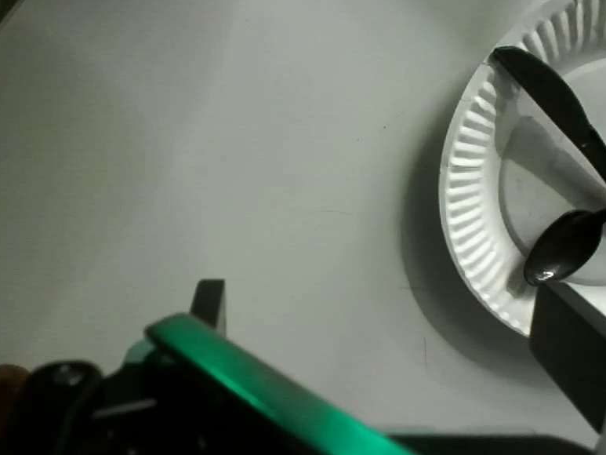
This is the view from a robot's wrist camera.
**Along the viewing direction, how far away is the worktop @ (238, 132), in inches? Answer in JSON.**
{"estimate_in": 13.5}

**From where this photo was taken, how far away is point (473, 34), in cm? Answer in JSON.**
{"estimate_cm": 33.4}

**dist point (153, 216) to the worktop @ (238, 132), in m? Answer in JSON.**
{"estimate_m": 0.075}

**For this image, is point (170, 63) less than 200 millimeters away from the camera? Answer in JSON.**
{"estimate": false}

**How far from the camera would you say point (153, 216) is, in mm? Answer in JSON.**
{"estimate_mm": 353}

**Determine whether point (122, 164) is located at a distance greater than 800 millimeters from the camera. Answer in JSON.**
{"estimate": false}

